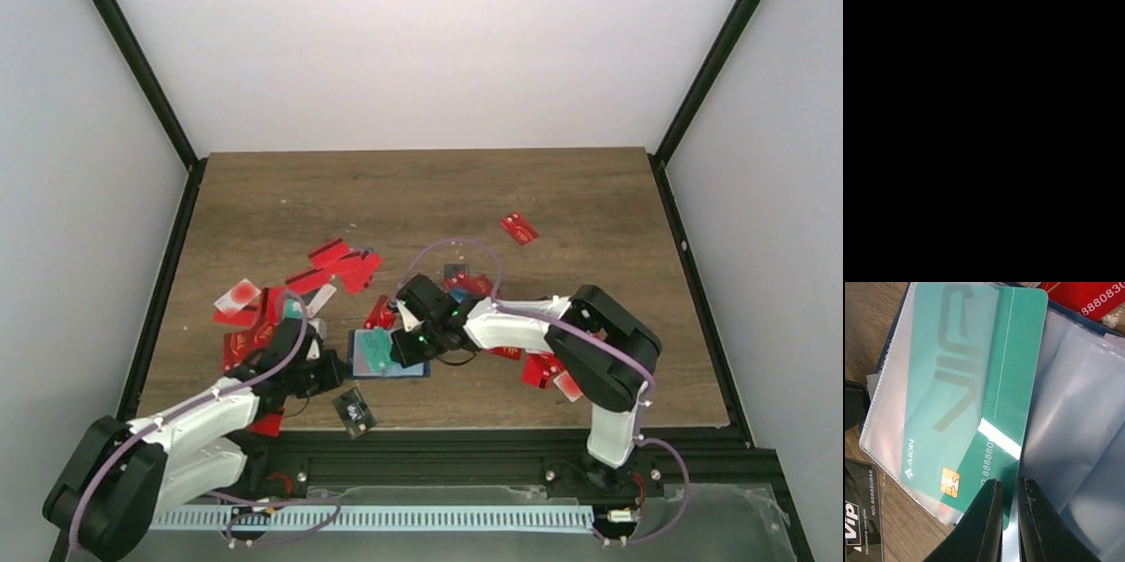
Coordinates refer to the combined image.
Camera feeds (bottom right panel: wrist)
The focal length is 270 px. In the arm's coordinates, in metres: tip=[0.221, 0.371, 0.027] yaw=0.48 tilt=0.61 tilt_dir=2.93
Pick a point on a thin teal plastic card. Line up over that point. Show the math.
Thin teal plastic card: at (986, 370)
Going straight down, the gripper lands at: (1010, 495)
Error right in the image: about -0.008 m
Error up in the image: about 0.044 m
Image right, in the arm's axes = (cos(yaw), sin(yaw)) = (cos(0.48), sin(0.48)) = (0.887, 0.462)
Image up, in the arm's axes = (-sin(yaw), cos(yaw)) = (-0.462, 0.887)
Move = error right * image right + error up * image up = -0.008 * (0.887, 0.462) + 0.044 * (-0.462, 0.887) = (-0.027, 0.035) m
Goal = tip + move = (0.221, 0.371) + (-0.027, 0.035) = (0.194, 0.406) m
Distance to move = sqrt((-0.027)^2 + 0.035^2) = 0.044 m
Already lined up (within 0.02 m)? 0.044 >= 0.02, so no
